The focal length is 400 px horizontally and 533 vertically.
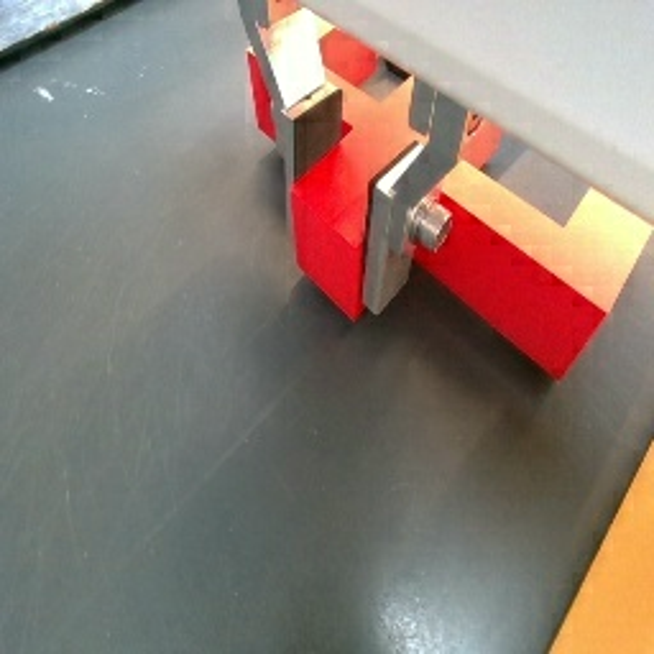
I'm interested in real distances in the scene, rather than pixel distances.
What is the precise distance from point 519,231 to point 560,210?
6.4 cm

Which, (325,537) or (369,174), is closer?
(325,537)

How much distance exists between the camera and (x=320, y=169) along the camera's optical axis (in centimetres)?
14.6

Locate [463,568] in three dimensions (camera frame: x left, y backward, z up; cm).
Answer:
(-4.2, -11.6, -5.2)

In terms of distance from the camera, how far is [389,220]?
0.391 feet

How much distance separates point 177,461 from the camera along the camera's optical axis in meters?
0.13

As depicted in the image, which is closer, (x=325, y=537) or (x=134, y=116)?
(x=325, y=537)

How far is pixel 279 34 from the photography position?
4.87 inches

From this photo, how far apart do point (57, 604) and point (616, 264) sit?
0.19 metres

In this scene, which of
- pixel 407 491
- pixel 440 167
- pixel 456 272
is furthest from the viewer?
pixel 456 272

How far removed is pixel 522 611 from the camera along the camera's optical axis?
0.11m

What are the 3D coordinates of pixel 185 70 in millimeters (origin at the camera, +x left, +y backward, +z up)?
(82, -244, 120)

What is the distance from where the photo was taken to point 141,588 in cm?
11.7

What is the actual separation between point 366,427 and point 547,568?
6.1 cm

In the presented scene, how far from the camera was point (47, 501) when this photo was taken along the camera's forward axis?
129mm

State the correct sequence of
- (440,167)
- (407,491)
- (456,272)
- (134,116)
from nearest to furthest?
(440,167) < (407,491) < (456,272) < (134,116)

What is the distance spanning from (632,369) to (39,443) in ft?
0.69

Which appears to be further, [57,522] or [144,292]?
[144,292]

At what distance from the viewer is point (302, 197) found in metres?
0.14

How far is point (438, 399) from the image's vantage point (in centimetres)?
14.0

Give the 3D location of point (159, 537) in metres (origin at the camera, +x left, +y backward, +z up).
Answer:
(0.049, -0.123, -0.048)

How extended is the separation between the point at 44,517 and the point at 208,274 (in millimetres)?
86

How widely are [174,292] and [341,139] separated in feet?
0.27
